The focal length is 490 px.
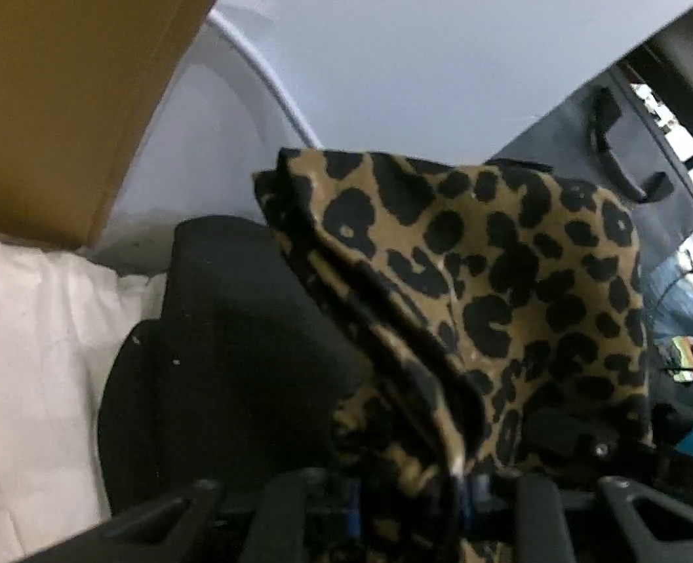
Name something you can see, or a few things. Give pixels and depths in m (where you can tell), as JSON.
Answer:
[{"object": "leopard-print garment", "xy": [497, 294]}, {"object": "black cushion", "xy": [229, 333], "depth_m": 0.211}]

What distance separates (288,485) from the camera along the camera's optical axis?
93 mm

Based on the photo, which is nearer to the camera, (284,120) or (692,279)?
(284,120)

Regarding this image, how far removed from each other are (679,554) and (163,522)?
9.0 cm

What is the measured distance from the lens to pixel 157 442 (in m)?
0.177

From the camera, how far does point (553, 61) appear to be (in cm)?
23.1

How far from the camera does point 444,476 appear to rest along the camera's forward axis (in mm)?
106

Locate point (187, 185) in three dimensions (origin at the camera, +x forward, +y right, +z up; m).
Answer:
(0.248, -0.085, 0.052)

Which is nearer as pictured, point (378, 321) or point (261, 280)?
point (378, 321)

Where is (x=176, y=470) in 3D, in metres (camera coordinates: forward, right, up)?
(0.168, -0.067, -0.069)

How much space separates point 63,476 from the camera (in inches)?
6.19

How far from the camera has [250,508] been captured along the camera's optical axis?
3.40 inches

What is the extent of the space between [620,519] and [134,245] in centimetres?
26.8

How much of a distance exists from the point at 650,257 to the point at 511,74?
17.23 inches

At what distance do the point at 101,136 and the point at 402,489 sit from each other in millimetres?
180

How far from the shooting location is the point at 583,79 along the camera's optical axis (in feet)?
0.795

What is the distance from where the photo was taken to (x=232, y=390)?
0.649 ft

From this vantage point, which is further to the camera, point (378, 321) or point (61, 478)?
point (61, 478)
